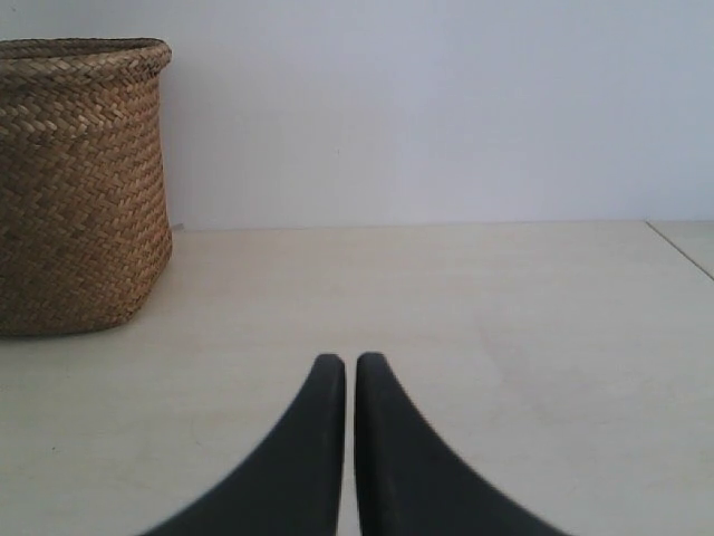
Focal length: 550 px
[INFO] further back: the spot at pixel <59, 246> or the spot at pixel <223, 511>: The spot at pixel <59, 246>.
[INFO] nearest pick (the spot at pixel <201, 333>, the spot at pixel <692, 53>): The spot at pixel <201, 333>.
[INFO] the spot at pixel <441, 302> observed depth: 561 mm.
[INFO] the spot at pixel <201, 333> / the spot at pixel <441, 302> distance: 238 mm.
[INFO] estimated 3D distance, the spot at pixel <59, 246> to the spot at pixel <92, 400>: 139 mm.
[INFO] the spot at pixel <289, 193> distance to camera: 718 mm.
